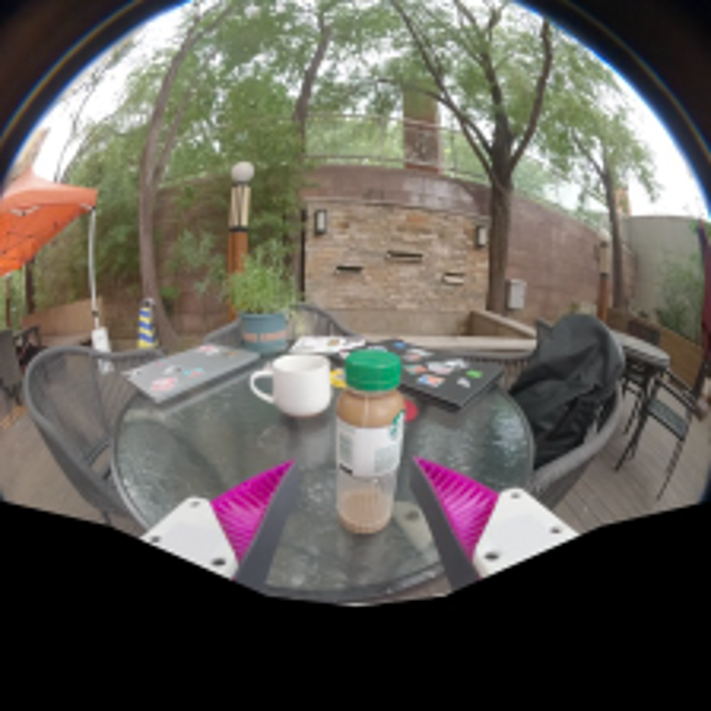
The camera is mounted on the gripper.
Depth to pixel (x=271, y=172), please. 244.7 cm
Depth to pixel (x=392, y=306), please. 359.2 cm
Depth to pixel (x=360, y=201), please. 316.7 cm
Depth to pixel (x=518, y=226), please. 343.2 cm
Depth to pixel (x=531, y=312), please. 383.9 cm
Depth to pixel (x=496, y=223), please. 326.4 cm
